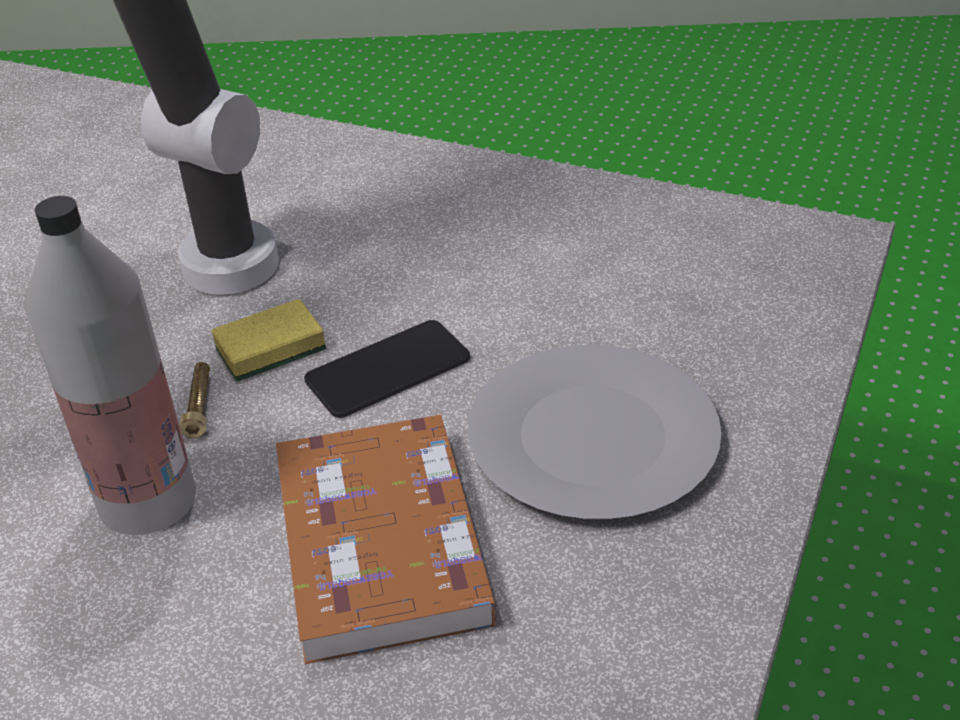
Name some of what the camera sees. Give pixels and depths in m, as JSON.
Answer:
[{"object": "bottle", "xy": [107, 375], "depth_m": 0.931}, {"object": "phone", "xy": [386, 368], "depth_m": 1.192}]

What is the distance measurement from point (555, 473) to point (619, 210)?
17.42 inches

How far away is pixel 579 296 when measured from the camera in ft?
4.213

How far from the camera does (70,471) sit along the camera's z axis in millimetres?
1109

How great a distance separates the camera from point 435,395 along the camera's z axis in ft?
3.842

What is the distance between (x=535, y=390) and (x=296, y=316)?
26.4 cm

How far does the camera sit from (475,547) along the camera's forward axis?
981 millimetres

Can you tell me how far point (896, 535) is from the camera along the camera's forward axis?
6.208 feet

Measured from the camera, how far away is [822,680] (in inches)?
66.68

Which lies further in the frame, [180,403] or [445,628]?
[180,403]

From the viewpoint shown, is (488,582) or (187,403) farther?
(187,403)

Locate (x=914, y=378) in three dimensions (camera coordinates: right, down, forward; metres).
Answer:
(0.790, 0.034, 2.174)

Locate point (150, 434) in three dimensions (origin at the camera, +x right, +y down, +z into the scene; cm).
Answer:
(-27.2, 6.1, 98.7)

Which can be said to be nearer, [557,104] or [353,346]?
[353,346]

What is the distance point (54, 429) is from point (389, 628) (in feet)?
1.410

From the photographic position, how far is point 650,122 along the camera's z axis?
9.585ft

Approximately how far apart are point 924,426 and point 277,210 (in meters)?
1.237

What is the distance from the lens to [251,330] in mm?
1217
